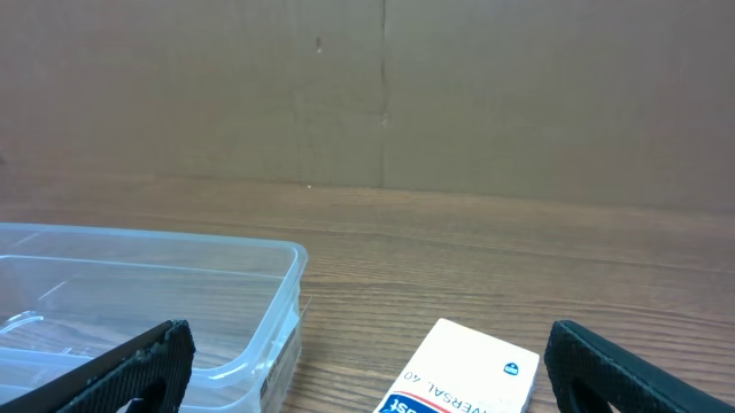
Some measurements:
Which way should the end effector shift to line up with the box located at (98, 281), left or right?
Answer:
left
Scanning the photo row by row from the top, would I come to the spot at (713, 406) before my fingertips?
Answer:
no
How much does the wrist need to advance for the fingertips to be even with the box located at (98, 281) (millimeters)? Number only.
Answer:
214
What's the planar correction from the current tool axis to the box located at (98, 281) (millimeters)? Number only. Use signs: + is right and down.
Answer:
(-253, 140)
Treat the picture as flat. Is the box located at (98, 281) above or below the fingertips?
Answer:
above
